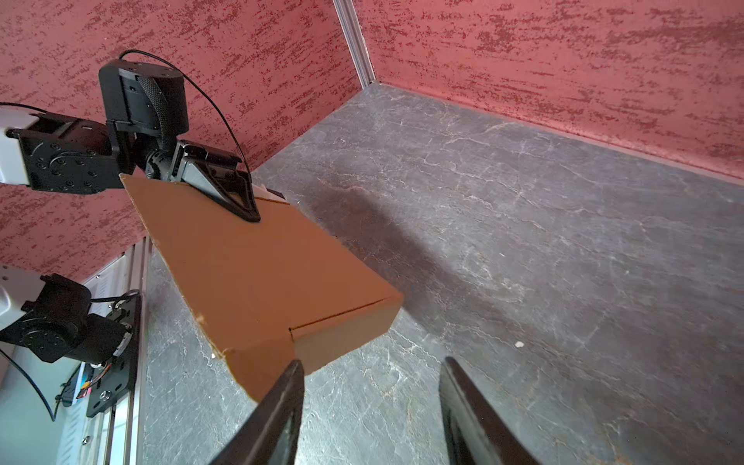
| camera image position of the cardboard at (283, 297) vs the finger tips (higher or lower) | Higher. |
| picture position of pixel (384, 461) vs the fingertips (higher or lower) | Lower. |
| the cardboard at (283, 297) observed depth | 169 mm. |
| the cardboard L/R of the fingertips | Left. |
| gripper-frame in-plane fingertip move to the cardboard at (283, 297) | Left by 53 mm, down by 27 mm. |
